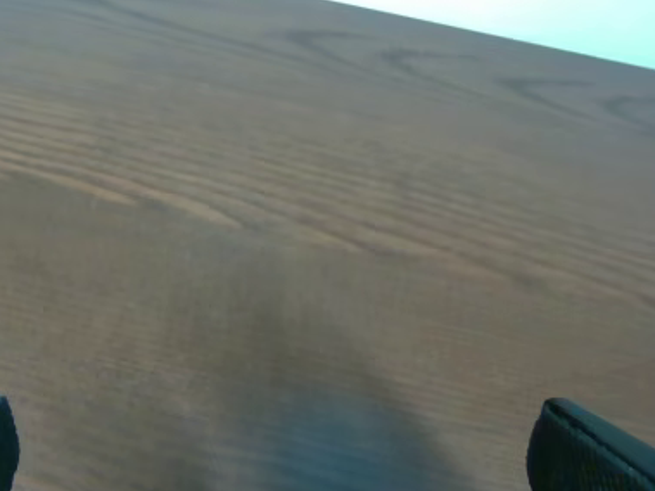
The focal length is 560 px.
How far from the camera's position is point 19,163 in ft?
1.028

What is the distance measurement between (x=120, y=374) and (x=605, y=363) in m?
0.247

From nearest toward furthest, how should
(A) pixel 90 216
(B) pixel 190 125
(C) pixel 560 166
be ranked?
(A) pixel 90 216 < (B) pixel 190 125 < (C) pixel 560 166

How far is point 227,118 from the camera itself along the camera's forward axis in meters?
0.387

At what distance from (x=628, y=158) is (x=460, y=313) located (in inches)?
9.77

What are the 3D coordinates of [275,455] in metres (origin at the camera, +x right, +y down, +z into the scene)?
(-0.022, 0.087, 0.235)

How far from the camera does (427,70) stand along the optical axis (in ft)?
1.641

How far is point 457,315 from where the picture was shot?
0.311 meters

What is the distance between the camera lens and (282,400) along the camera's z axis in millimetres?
252

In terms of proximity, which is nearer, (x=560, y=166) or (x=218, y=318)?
(x=218, y=318)

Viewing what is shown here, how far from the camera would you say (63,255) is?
27.7 cm

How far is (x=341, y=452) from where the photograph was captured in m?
0.242

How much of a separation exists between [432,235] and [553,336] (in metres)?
0.086

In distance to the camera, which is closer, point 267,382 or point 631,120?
point 267,382

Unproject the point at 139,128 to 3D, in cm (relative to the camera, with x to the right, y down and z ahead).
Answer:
(-12.5, -7.7, 35.9)

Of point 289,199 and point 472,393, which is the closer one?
point 472,393

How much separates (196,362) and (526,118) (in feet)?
1.154

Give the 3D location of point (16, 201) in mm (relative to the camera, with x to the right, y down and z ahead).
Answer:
(-173, -24, 293)

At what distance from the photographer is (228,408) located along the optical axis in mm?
243

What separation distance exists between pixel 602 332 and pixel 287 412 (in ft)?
0.614

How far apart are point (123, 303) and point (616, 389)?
0.251 meters

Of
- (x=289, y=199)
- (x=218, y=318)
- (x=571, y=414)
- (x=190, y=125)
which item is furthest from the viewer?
(x=190, y=125)

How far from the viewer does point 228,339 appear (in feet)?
0.875
